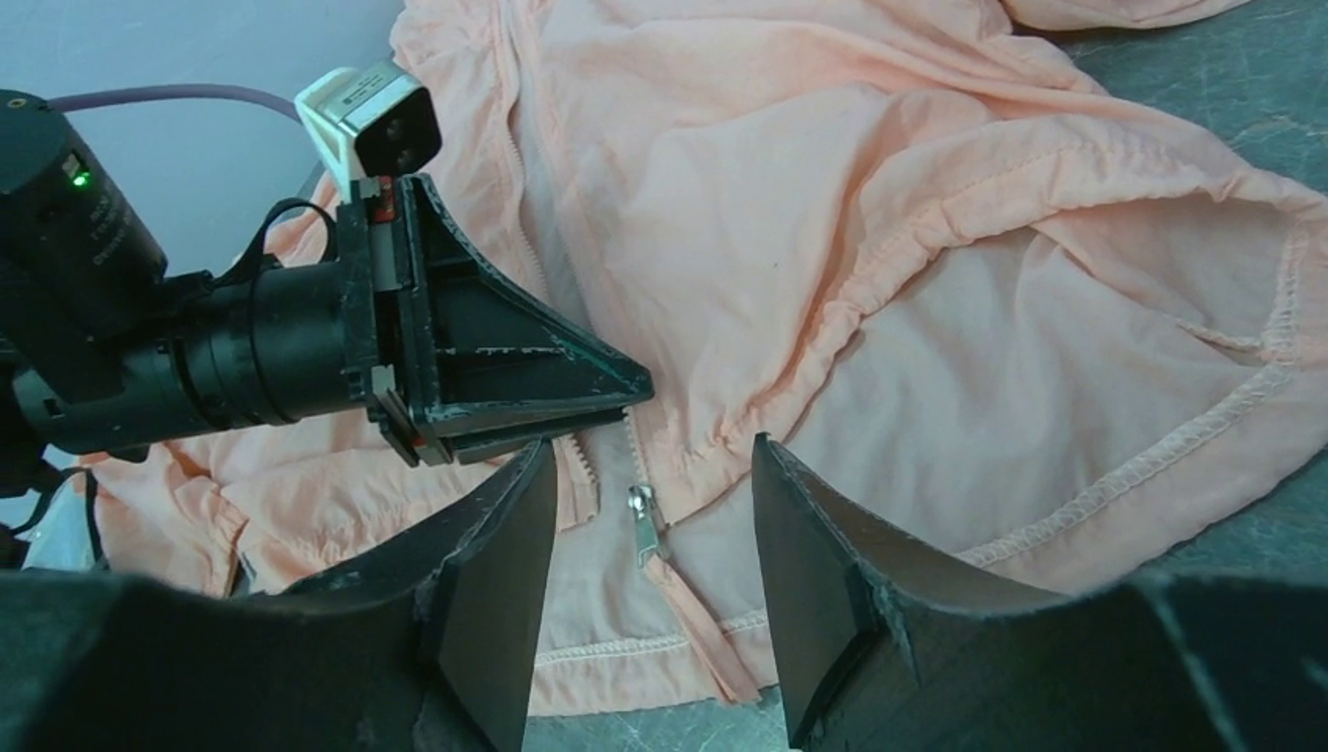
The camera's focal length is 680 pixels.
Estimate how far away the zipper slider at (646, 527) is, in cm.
24.9
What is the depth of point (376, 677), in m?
0.059
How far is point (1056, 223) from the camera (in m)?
0.191
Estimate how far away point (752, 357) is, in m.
0.245
